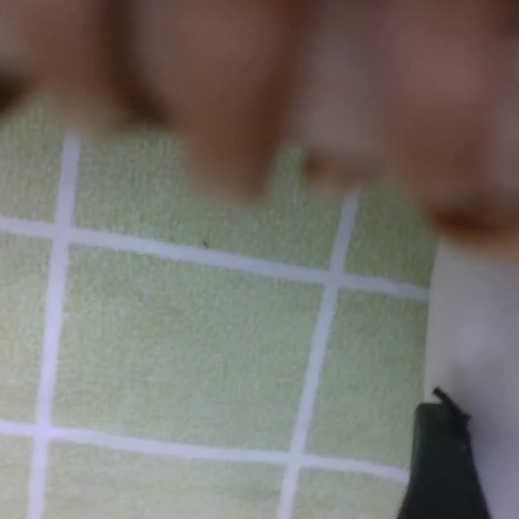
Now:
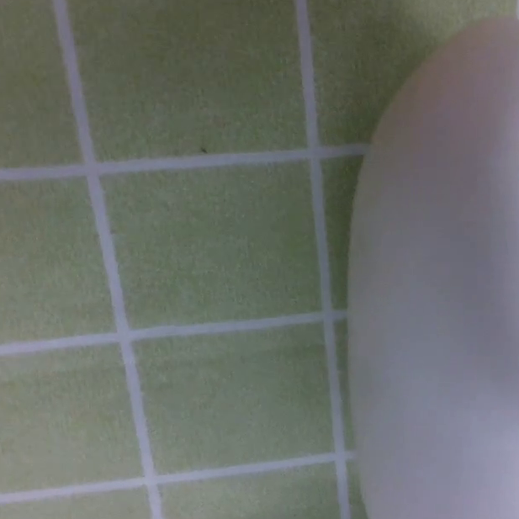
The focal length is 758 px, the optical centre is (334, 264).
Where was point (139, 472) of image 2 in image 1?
out of view
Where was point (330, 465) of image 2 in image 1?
out of view
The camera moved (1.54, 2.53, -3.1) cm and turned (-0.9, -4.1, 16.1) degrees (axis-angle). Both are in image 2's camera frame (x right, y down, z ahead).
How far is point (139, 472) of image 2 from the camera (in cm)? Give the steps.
Match in image 1: out of view, so can't triangulate
Depth by eye ≈ 19.0 cm
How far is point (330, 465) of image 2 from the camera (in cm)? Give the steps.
Match in image 1: out of view, so can't triangulate
Depth by eye ≈ 20.0 cm
